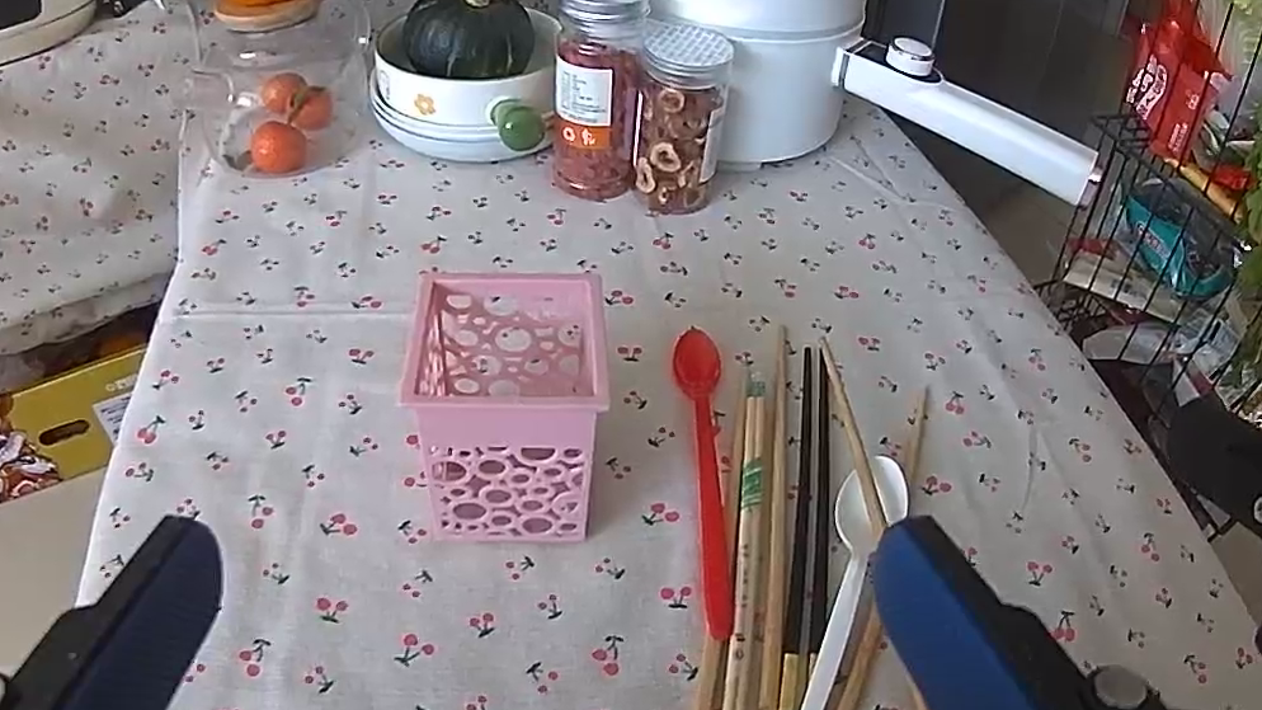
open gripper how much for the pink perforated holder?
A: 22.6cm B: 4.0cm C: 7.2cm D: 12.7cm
C
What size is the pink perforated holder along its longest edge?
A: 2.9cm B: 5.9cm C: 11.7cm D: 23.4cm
C
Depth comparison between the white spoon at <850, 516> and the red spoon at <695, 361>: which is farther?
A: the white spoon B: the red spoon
B
